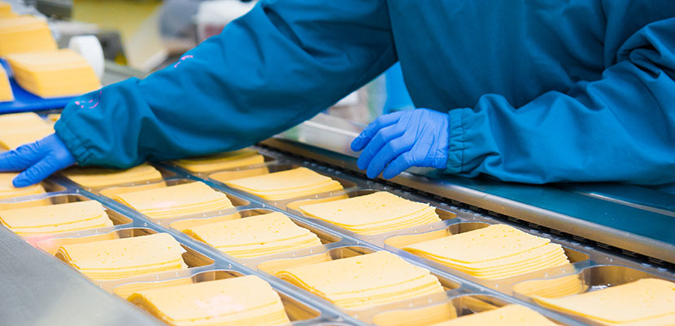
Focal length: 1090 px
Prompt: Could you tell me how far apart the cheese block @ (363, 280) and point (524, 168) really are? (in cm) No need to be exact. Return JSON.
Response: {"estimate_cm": 26}

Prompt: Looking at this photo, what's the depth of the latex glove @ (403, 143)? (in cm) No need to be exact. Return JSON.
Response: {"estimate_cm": 111}

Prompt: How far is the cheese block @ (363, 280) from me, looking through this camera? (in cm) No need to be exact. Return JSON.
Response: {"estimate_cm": 88}

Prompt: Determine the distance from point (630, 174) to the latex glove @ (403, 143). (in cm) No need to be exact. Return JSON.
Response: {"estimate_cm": 23}

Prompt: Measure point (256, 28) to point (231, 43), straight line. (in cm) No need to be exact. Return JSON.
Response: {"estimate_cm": 3}

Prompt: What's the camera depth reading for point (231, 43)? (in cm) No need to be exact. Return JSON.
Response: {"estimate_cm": 125}

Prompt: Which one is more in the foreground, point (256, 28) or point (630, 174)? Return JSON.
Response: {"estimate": "point (630, 174)"}

